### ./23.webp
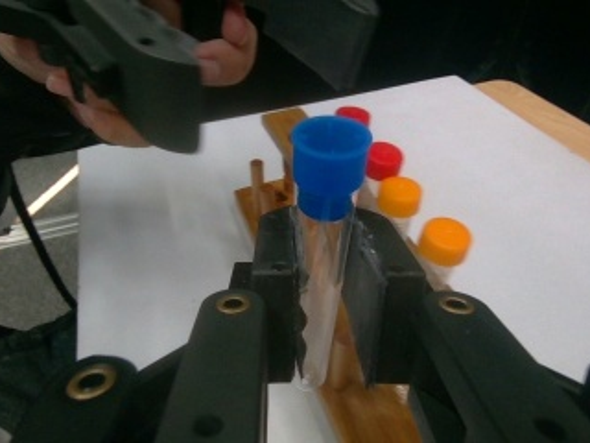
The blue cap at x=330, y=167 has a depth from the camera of 6.5 cm.
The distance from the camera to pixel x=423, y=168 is 41.4 cm.
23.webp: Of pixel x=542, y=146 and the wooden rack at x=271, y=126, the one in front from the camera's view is the wooden rack at x=271, y=126.
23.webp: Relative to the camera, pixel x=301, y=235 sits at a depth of 7.8 cm.
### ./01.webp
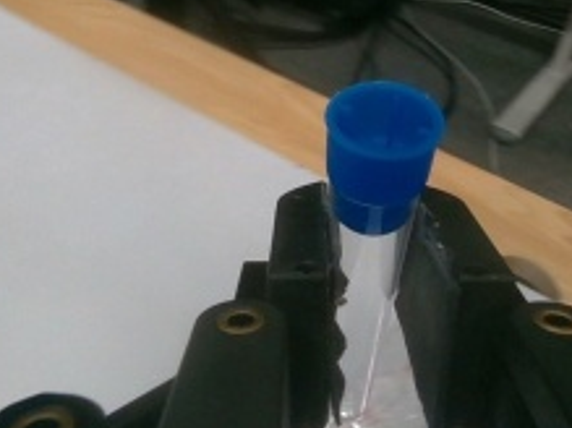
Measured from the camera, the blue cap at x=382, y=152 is 6.6 cm away.
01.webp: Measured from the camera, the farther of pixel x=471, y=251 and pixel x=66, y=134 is pixel x=66, y=134.
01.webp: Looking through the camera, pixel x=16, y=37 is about 46.5 cm away.
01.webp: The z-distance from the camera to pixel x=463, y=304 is 7.1 cm.
